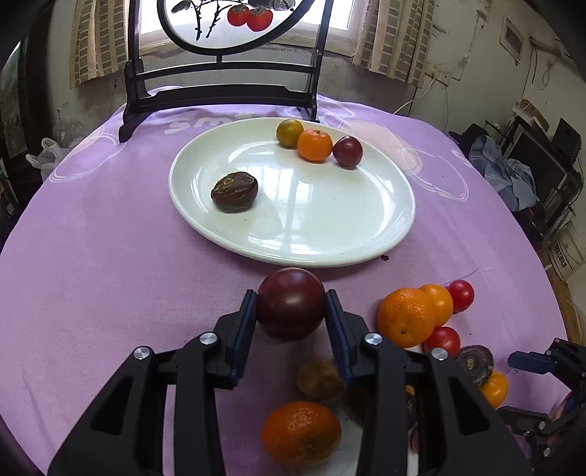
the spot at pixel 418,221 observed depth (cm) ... 23.8
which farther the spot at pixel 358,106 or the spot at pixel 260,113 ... spot at pixel 358,106
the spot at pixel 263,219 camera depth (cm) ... 19.8
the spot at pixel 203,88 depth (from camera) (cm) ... 31.8
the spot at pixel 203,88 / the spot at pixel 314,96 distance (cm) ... 20.1
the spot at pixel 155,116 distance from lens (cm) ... 35.3
